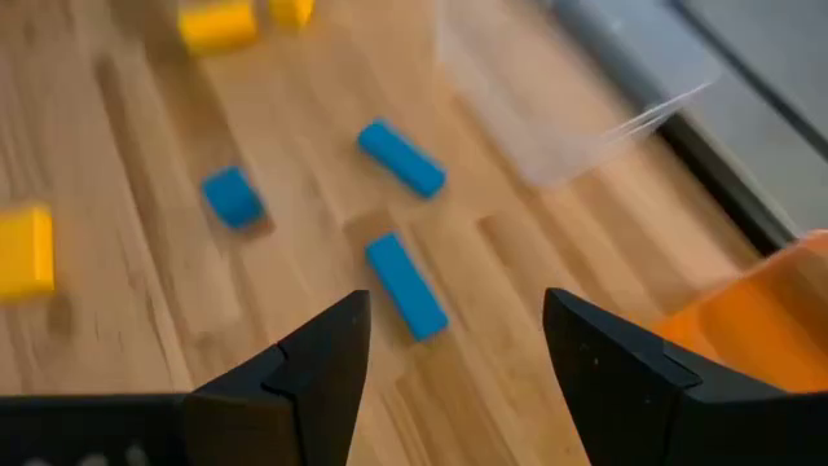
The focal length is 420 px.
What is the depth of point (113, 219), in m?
0.314
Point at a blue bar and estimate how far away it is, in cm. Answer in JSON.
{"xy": [408, 285], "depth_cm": 28.9}
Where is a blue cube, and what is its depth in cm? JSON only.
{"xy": [234, 198], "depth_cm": 29.4}
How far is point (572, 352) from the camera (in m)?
0.089
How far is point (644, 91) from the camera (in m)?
0.357
